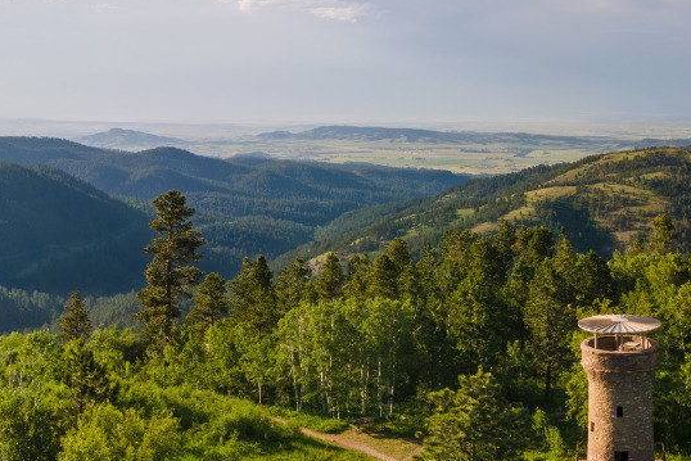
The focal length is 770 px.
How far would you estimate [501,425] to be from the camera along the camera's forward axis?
25.9m

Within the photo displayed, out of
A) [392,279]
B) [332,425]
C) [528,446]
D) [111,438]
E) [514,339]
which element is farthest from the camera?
[392,279]

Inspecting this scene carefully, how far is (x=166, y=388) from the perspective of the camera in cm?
5477

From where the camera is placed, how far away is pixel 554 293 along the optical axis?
191 ft

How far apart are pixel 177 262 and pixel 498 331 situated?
2812 cm

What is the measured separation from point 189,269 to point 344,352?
19.6 meters

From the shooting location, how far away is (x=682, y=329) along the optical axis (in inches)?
2038

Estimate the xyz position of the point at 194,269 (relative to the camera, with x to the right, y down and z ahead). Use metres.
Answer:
(-12.95, 3.46, 68.30)

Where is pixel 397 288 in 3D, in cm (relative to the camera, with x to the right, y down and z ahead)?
(508, 562, 7382)

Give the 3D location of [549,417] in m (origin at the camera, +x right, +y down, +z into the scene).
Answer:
(13.86, 12.77, 50.65)

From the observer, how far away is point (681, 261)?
2746 inches

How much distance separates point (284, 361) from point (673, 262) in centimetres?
3600

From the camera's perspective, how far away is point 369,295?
72583 millimetres

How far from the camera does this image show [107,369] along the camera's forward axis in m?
50.3

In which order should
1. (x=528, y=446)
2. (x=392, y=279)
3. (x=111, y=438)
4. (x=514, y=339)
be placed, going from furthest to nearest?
(x=392, y=279), (x=514, y=339), (x=528, y=446), (x=111, y=438)

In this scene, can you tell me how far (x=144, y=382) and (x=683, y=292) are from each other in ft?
131

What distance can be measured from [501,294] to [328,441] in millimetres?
23260

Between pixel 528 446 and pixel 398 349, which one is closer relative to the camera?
pixel 528 446

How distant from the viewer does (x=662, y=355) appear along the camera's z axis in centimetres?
4801

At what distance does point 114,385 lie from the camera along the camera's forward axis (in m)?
46.1

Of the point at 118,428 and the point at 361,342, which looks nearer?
the point at 118,428

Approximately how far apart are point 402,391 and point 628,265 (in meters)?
29.5
